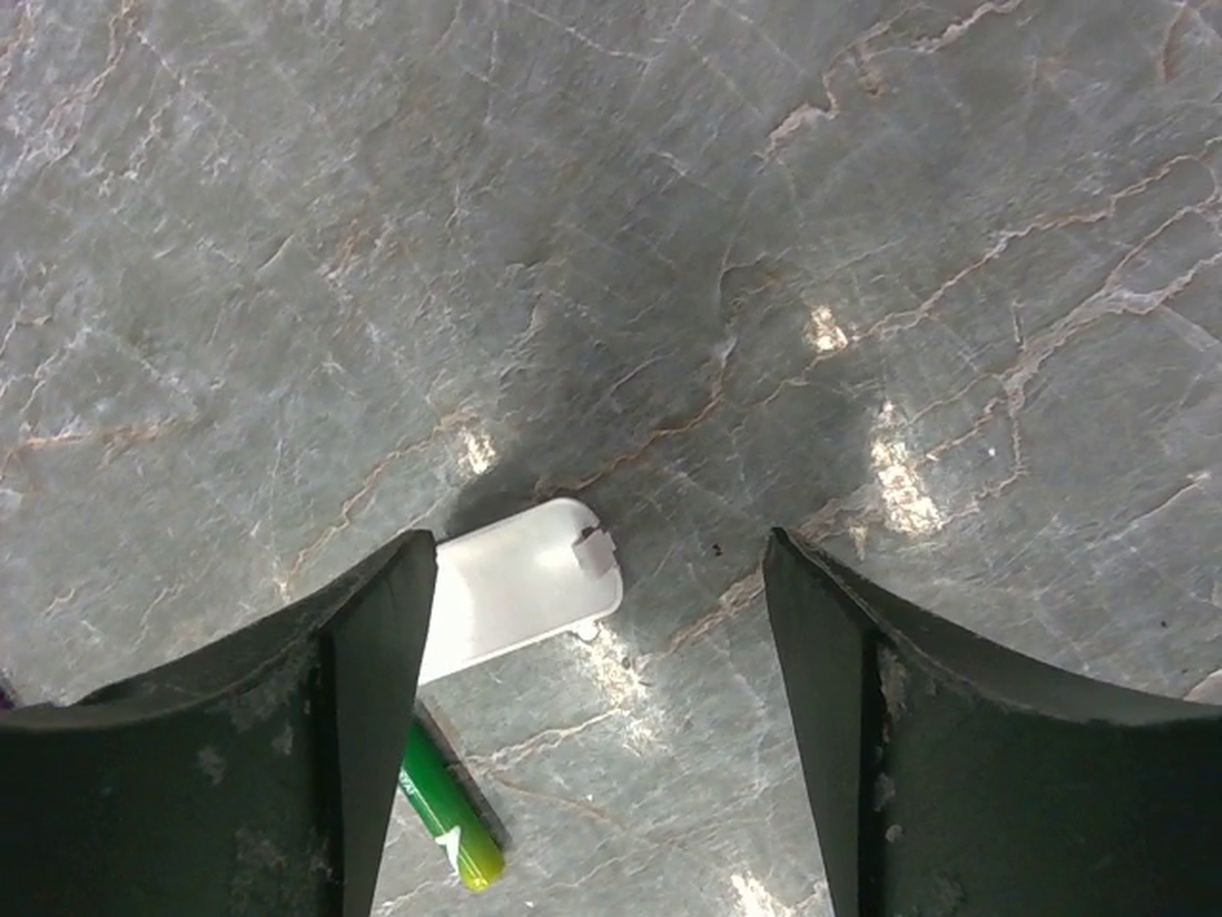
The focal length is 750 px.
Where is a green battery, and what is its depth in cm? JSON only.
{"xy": [430, 788], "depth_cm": 16.8}
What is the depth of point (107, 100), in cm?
15.3
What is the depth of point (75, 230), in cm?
16.0
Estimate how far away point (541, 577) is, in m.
0.160
